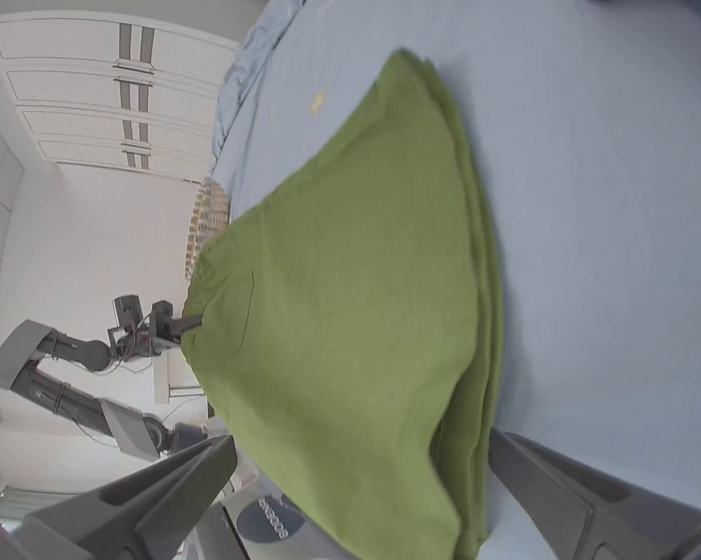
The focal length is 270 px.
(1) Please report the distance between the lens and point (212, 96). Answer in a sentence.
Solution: The camera is separated from point (212, 96) by 137.1 cm.
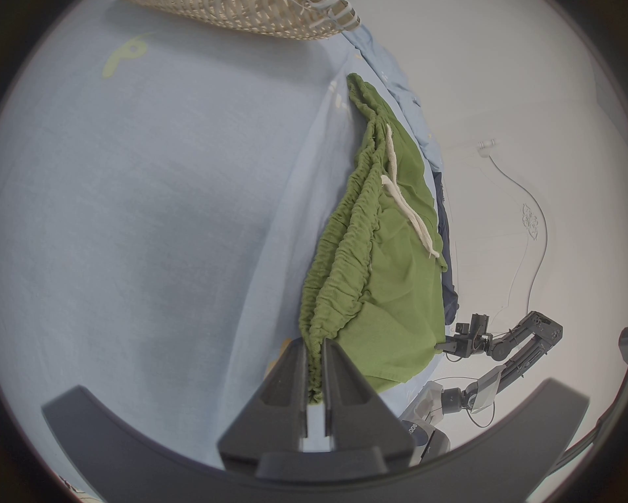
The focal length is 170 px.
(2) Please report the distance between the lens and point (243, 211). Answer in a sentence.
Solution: The camera is separated from point (243, 211) by 7.6 cm.
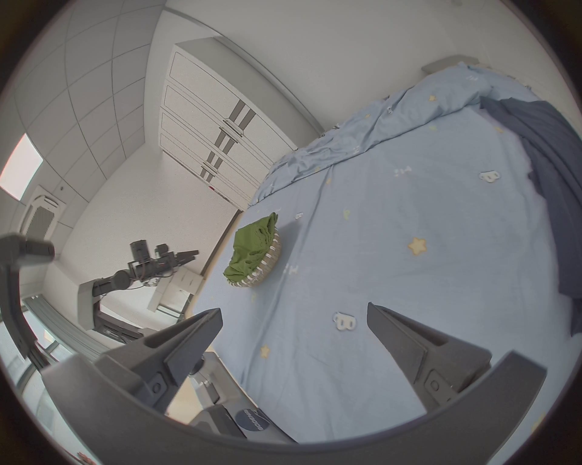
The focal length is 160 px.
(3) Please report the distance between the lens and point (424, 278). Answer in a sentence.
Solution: The camera is separated from point (424, 278) by 20.6 cm.
